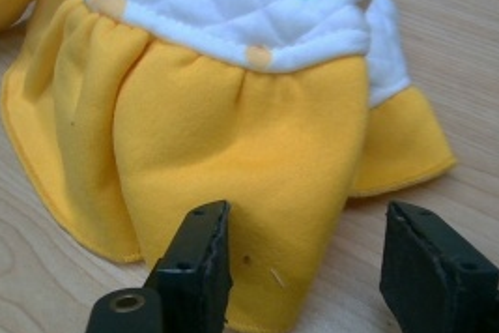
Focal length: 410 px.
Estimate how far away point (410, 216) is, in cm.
8.9
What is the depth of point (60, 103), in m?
0.134
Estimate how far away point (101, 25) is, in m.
0.112
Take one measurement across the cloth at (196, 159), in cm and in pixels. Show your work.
Physical span ≈ 16.4 cm
Opposite edges: (21, 159), (453, 159)
Span in pixels = 453 − 21 = 432 px
